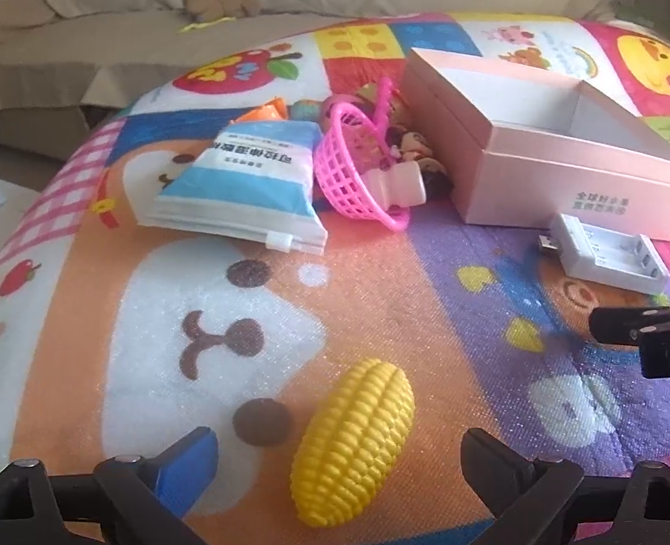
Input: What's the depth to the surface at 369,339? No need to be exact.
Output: approx. 21 centimeters
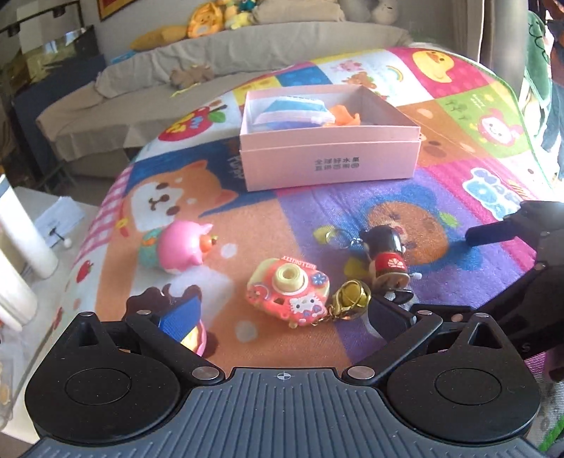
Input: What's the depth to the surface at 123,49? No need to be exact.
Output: approx. 151 centimeters
